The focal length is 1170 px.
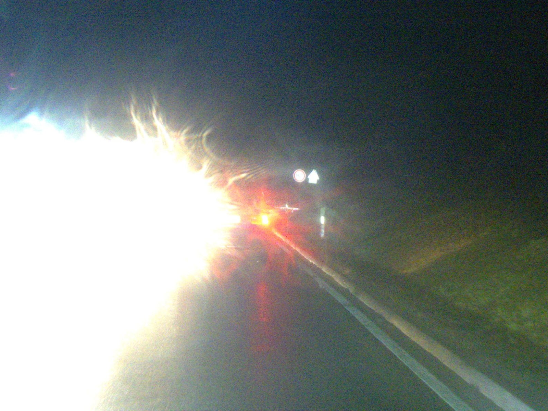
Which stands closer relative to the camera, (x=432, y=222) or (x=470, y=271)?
(x=470, y=271)

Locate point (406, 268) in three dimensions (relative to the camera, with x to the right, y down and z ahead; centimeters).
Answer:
(247, 116, 2201)

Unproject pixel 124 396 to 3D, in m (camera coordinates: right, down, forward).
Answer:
(-1.08, 1.37, 8.46)

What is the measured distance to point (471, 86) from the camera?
36.6 meters

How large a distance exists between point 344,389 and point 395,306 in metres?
5.98

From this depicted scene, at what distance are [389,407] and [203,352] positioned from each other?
293 cm

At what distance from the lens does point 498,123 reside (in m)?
31.3

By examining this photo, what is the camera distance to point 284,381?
950cm

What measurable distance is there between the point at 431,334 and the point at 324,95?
147ft

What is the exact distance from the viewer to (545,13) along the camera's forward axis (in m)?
24.4

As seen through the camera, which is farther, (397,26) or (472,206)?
(397,26)

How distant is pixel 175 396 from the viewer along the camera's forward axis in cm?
843

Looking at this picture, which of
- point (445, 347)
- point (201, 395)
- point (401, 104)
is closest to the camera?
point (201, 395)

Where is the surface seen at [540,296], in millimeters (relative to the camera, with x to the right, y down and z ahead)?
(2989, 1018, 13225)

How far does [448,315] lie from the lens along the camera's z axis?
1357 cm

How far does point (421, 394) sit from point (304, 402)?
1.05m

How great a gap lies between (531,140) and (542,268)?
10.4 m

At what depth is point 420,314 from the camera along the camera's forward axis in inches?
534

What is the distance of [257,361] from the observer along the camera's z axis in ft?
34.5

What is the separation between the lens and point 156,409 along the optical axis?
8274mm

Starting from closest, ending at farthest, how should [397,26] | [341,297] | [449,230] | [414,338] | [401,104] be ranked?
[414,338]
[341,297]
[449,230]
[397,26]
[401,104]

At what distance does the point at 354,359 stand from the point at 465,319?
3028mm

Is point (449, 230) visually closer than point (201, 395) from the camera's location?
No
